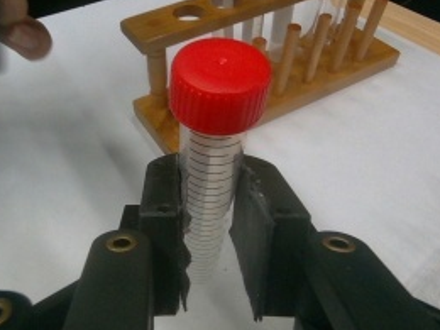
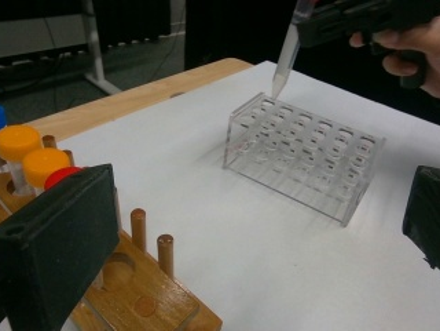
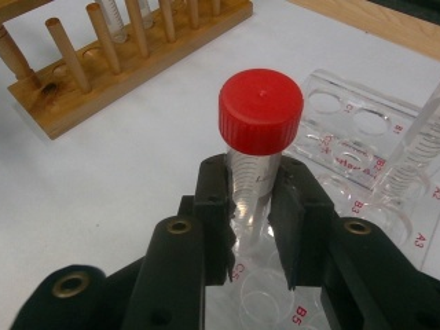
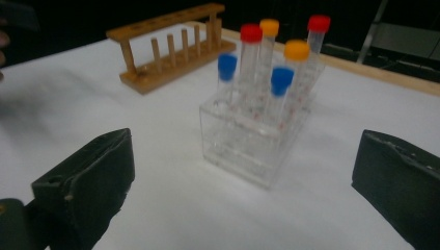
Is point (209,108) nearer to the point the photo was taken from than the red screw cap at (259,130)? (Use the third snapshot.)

No

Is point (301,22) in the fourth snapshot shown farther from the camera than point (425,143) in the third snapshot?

Yes

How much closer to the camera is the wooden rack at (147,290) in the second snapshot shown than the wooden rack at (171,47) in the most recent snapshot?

8.7in

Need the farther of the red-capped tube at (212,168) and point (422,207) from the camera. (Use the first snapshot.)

Point (422,207)

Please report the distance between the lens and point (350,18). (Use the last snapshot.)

About 74.7in

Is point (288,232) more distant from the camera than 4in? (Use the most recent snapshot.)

Yes

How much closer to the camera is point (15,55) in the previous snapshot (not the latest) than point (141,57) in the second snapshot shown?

80.4in

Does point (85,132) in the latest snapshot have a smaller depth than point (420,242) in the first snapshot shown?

No

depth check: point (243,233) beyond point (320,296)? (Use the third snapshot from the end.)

Yes

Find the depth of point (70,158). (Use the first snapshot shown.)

About 10.6in

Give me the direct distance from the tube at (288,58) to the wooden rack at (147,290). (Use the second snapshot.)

About 10.0in

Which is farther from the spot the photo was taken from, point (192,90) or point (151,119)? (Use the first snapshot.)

Point (151,119)

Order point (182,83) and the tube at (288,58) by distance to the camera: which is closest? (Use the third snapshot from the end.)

The tube at (288,58)

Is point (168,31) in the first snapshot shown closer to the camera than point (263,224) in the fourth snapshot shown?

No

